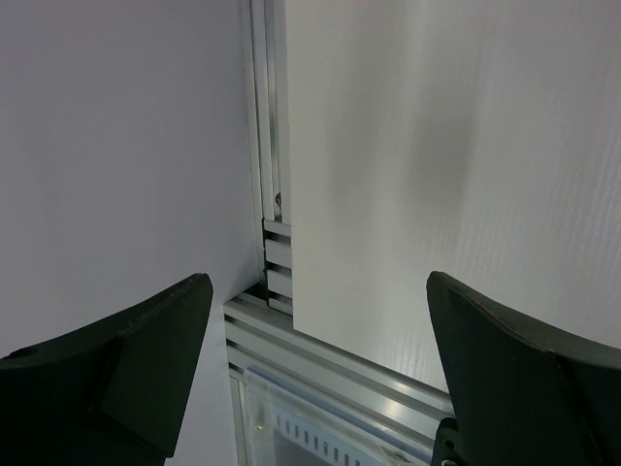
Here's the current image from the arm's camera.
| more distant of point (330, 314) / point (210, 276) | point (210, 276) |
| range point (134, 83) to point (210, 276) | 167 mm |
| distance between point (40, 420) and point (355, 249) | 208 mm |
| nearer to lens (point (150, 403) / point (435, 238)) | point (150, 403) |
